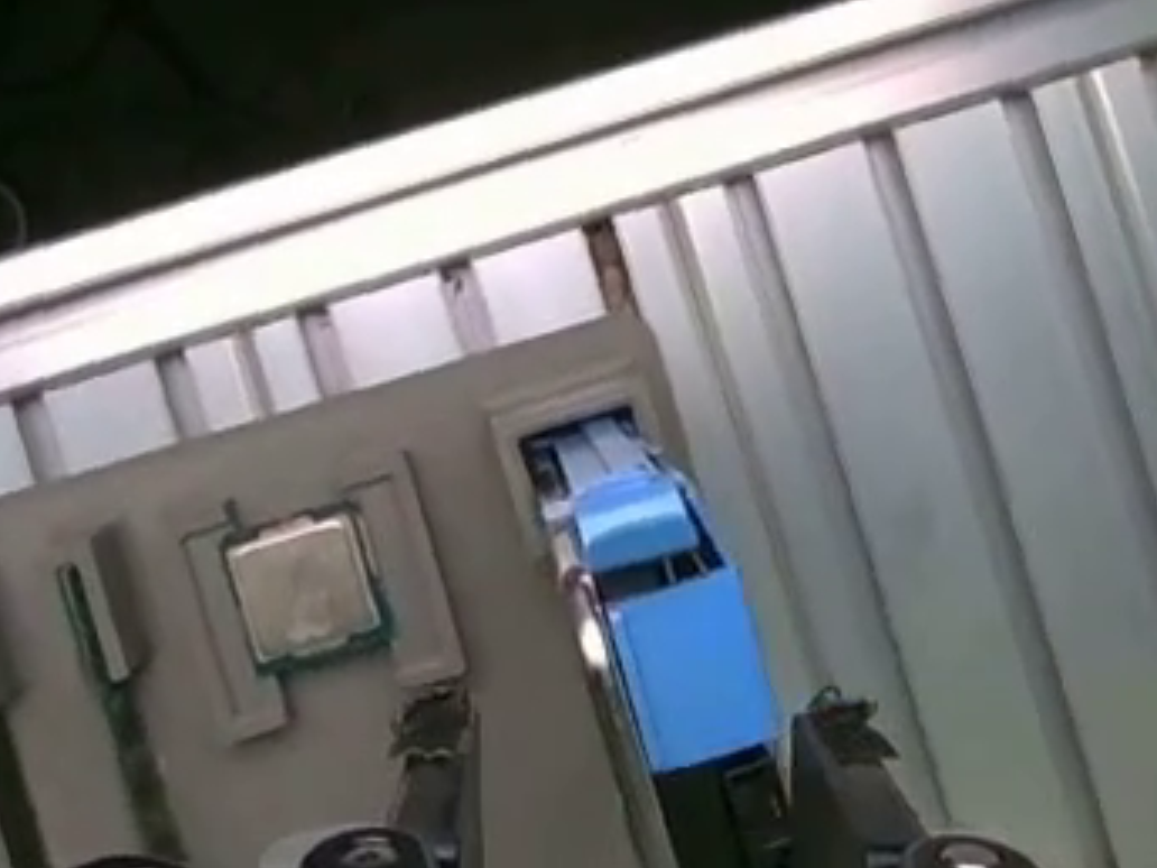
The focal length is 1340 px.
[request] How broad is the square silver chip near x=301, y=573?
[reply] 3.4cm
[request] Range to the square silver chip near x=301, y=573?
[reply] 33.3cm
